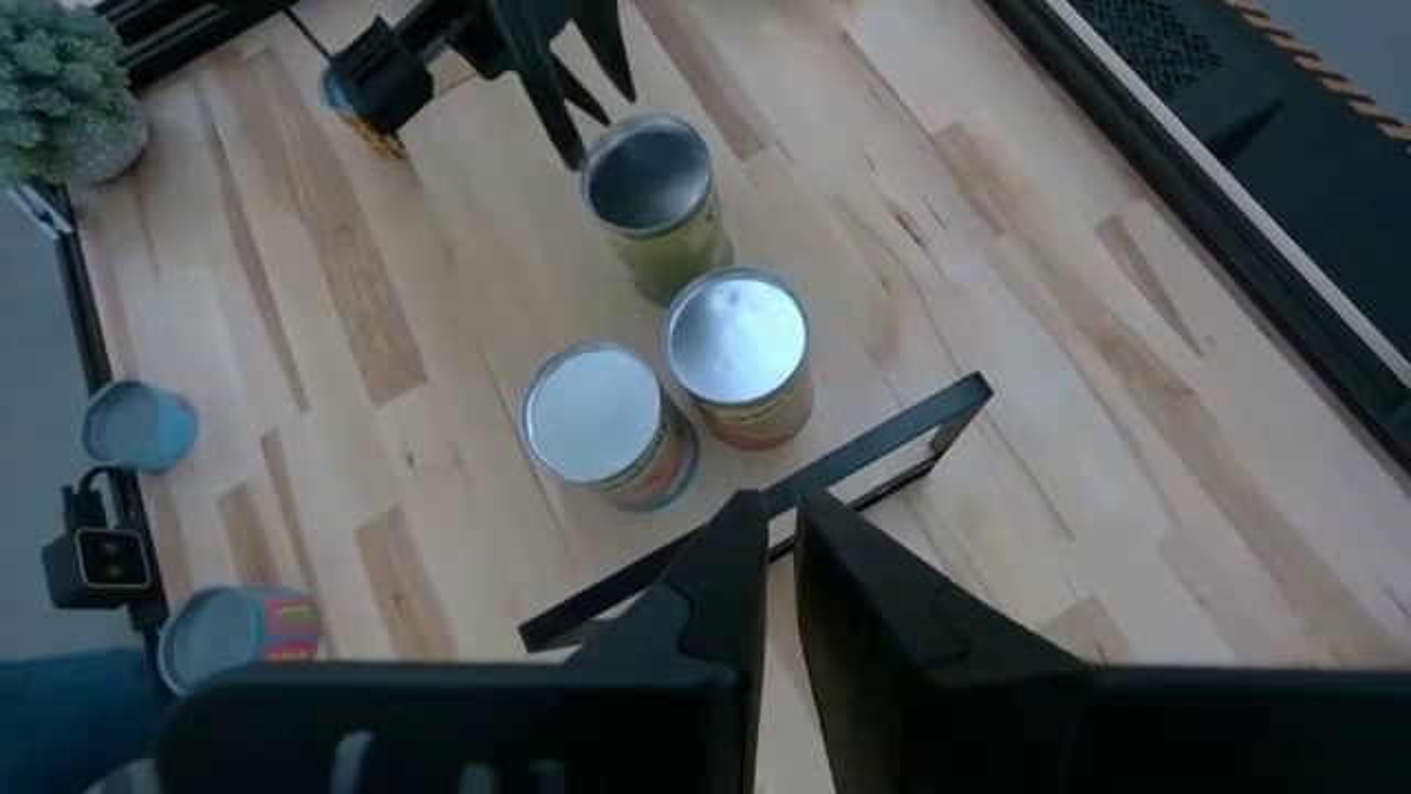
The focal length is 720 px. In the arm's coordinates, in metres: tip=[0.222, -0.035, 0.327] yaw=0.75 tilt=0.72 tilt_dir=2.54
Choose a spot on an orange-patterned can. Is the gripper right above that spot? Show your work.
Orange-patterned can: at (737, 323)
Spot straight below the gripper: (842, 620)
Gap right in the picture: about -0.038 m
Gap up in the picture: about 0.127 m
Picture right, in the arm's axes = (cos(yaw), sin(yaw)) = (cos(0.75), sin(0.75)) = (0.732, 0.682)
Picture up, in the arm's axes = (-sin(yaw), cos(yaw)) = (-0.682, 0.732)
Move = gap right * picture right + gap up * picture up = -0.038 * (0.732, 0.682) + 0.127 * (-0.682, 0.732) = (-0.114, 0.067) m
Goal = tip + move = (0.222, -0.035) + (-0.114, 0.067) = (0.108, 0.032) m
Distance to move = sqrt((-0.114)^2 + 0.067^2) = 0.132 m
Lined up (within 0.02 m)? 0.132 >= 0.02, so no
